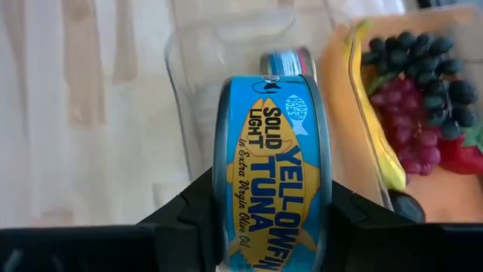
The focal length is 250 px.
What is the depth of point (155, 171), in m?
0.28
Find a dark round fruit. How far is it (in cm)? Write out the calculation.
Pixel: (463, 115)
Edges: (455, 107), (473, 125)
Apparent span = sqrt((473 - 455)**2 + (125 - 107)**2) = 25 px
Physical span ~ 2.5 cm
Depth = focal length * physical span / apparent span = 250 * 2.5 / 25 = 25.0 cm
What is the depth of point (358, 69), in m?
0.26
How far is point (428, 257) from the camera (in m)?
0.04
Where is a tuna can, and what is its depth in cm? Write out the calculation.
Pixel: (272, 176)
Edges: (213, 173), (330, 173)
Apparent span = 330 - 213 = 117 px
Physical span ~ 3.4 cm
Depth = focal length * physical span / apparent span = 250 * 3.4 / 117 = 7.3 cm
